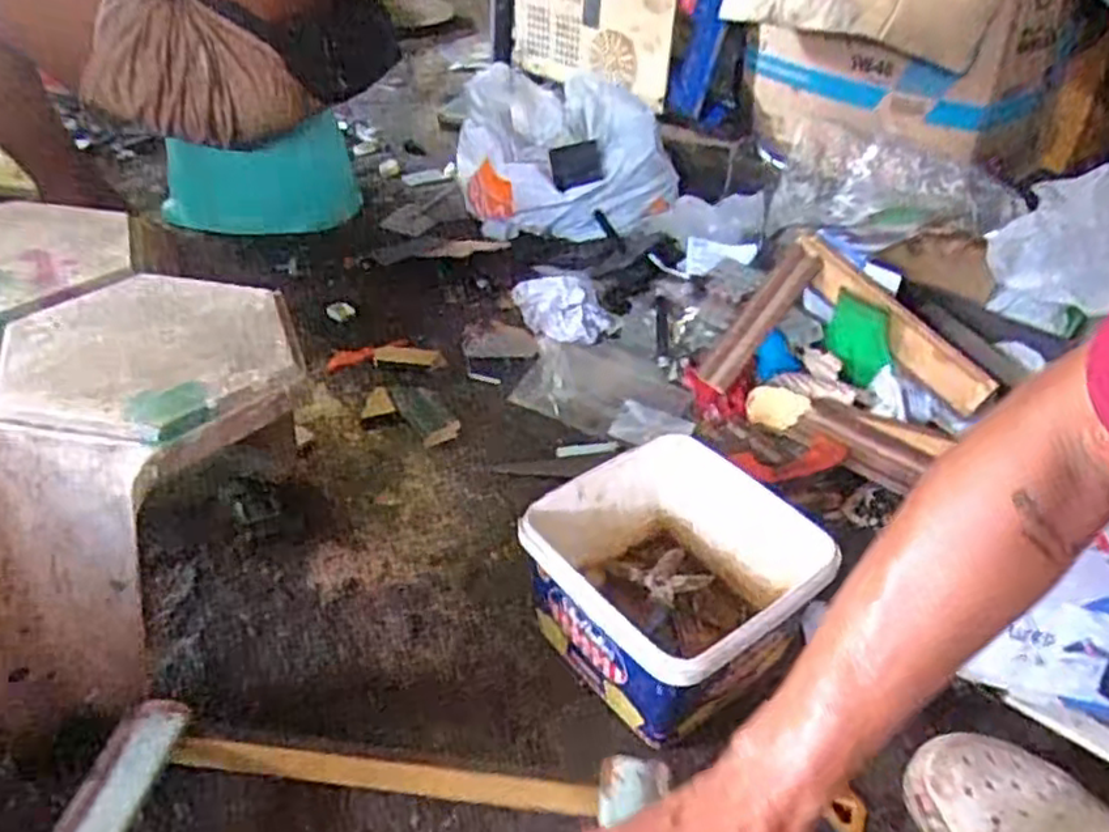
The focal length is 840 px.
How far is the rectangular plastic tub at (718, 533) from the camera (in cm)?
69.5
